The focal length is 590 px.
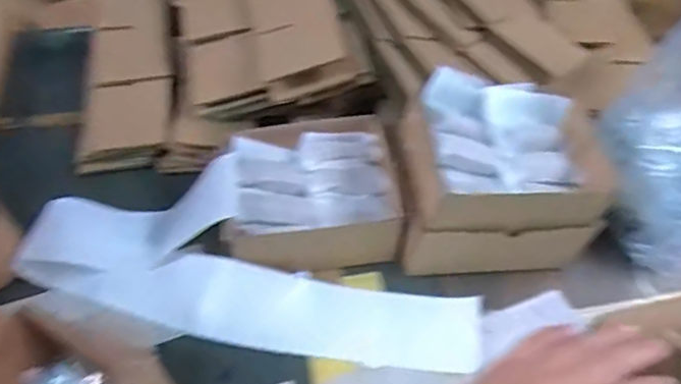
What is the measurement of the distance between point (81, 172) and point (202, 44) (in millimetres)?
219

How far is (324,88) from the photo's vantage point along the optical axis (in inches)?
26.26

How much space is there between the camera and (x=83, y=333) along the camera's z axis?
0.590 meters

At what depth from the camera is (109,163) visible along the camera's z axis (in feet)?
2.386

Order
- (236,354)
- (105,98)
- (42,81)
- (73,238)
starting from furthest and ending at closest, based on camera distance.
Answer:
1. (42,81)
2. (105,98)
3. (73,238)
4. (236,354)

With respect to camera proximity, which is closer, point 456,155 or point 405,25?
point 456,155

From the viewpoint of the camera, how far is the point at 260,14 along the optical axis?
784 millimetres

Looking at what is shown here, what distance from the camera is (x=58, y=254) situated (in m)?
0.661

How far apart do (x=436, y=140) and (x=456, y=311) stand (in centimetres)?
18.7

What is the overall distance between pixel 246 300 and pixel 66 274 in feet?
0.707

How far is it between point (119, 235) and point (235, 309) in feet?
0.607

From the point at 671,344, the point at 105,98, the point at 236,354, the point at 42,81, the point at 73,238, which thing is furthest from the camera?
the point at 42,81

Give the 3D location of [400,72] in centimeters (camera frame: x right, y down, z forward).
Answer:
(7.1, -14.1, 69.6)

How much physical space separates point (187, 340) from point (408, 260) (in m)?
0.251

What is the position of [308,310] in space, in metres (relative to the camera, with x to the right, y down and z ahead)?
(-0.034, 0.128, 0.637)

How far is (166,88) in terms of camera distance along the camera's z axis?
75.7 centimetres

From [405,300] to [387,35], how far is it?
31.7 cm

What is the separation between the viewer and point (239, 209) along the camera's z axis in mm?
618

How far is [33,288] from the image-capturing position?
64.7 centimetres

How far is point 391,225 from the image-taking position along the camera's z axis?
62.1 centimetres

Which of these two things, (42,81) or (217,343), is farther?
(42,81)

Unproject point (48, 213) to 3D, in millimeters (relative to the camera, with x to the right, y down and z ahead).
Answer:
(-335, 25, 671)

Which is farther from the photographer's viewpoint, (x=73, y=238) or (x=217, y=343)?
(x=73, y=238)
